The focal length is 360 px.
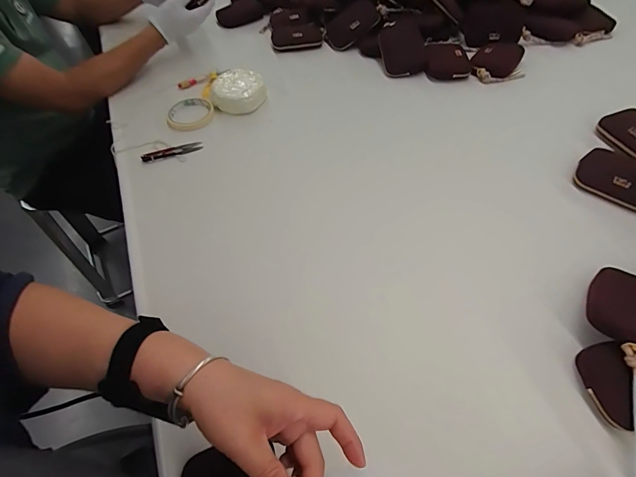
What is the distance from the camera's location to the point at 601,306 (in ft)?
1.33

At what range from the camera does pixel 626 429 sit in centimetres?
35.1

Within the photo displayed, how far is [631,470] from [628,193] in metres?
0.38

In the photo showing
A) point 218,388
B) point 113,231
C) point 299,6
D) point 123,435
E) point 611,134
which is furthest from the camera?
point 113,231

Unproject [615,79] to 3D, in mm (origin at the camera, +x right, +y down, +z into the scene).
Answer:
(618, -331, 742)

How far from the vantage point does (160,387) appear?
0.911 feet

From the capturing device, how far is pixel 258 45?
0.84 meters

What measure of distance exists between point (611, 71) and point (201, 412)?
3.246ft

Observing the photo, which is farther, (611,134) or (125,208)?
(125,208)

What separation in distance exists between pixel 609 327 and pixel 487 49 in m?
0.62

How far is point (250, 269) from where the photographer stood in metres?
0.79

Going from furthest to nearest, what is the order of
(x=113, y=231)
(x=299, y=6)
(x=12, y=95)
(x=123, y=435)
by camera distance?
(x=113, y=231) > (x=299, y=6) > (x=12, y=95) > (x=123, y=435)

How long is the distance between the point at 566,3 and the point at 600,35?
129 millimetres

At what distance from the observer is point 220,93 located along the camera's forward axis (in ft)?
2.23

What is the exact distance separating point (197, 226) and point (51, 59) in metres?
0.57

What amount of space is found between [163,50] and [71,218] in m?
0.96

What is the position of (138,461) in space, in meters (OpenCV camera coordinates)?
(-0.195, 0.241, 0.386)

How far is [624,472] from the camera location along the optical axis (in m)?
0.33

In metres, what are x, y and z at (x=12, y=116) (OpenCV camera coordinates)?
(-0.634, -0.253, 0.740)

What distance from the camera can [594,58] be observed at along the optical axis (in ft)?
2.56

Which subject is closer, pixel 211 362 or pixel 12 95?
pixel 211 362

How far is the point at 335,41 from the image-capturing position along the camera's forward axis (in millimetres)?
834

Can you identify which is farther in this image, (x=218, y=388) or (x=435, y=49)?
(x=435, y=49)
